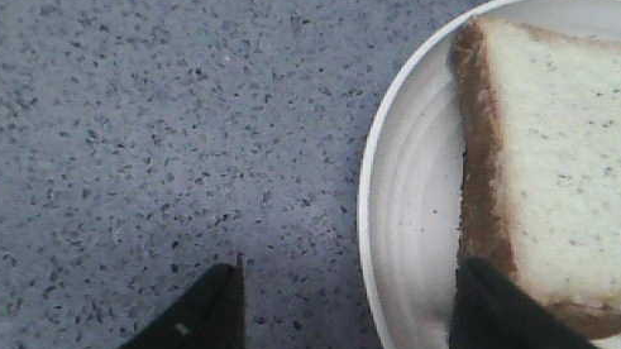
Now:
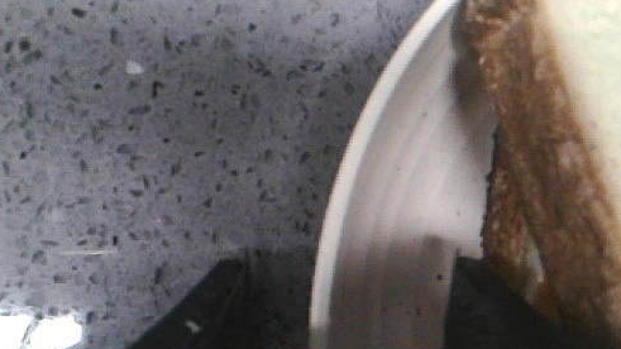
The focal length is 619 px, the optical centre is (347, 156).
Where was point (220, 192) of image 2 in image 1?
[301, 155]
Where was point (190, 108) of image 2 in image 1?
[285, 109]
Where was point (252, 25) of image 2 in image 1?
[321, 69]
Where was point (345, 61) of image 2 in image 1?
[375, 90]
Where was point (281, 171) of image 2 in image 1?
[337, 147]
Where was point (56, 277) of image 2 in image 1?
[208, 192]
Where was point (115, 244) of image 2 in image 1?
[241, 178]
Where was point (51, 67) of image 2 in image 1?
[211, 83]
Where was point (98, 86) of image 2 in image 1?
[235, 94]
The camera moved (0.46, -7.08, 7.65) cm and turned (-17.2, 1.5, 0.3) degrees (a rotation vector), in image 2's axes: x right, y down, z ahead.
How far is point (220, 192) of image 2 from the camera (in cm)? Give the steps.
In image 1: (301, 155)
Lens distortion: small
Corrected for the turn = (301, 155) rotated by (17.2, -1.5, -0.3) degrees = (281, -37)
Parallax in y = -37 - 192 = -229 px
Pixels from centre = -37 - 156 = -193 px
Depth = (focal length × move down - pixels from centre × move ahead) / parallax = (619 × (-7.08) - (-193) × 7.65) / (-229) = (-4382.52 - (-1476.45)) / (-229) = -2906.07 / (-229) = 12.7 cm
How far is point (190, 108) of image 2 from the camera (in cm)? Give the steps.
In image 1: (285, 109)
Lens distortion: small
Corrected for the turn = (285, 109) rotated by (17.2, -1.5, -0.3) degrees = (263, -88)
Parallax in y = -88 - 108 = -196 px
Pixels from centre = -88 - 156 = -244 px
Depth = (focal length × move down - pixels from centre × move ahead) / parallax = (619 × (-7.08) - (-244) × 7.65) / (-196) = (-4382.52 - (-1866.6)) / (-196) = -2515.92 / (-196) = 12.8 cm
